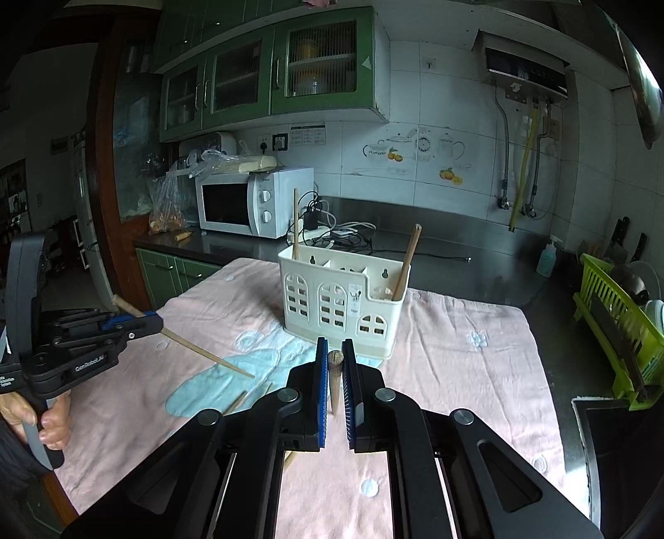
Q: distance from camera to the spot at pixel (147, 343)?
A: About 37.7 centimetres
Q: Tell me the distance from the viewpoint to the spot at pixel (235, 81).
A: About 72.7 centimetres
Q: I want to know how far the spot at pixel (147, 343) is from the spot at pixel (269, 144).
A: About 108.1 centimetres
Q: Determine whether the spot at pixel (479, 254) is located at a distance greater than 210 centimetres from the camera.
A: No
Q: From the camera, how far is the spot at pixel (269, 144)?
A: About 110.8 centimetres
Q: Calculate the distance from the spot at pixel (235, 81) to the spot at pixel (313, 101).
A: About 39.2 centimetres
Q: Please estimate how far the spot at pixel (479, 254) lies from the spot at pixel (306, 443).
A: About 101.1 centimetres
